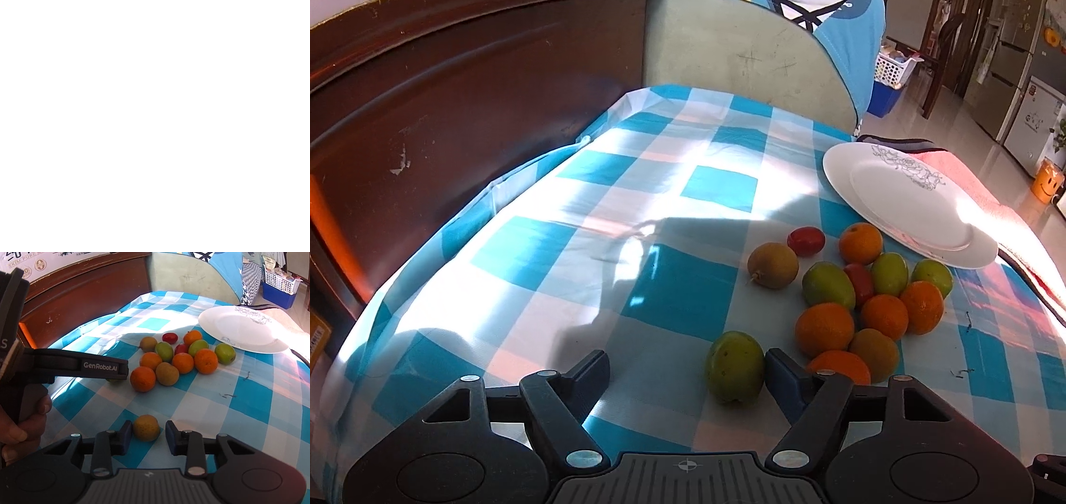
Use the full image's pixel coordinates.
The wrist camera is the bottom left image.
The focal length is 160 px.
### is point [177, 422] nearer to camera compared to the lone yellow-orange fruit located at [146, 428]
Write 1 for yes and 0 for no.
0

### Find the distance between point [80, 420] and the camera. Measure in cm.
~19.0 cm

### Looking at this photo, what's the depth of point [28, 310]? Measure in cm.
~22.7 cm

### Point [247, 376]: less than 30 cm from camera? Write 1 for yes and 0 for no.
1

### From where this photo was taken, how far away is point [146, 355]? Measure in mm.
~220 mm

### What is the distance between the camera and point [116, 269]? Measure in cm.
~37.1 cm

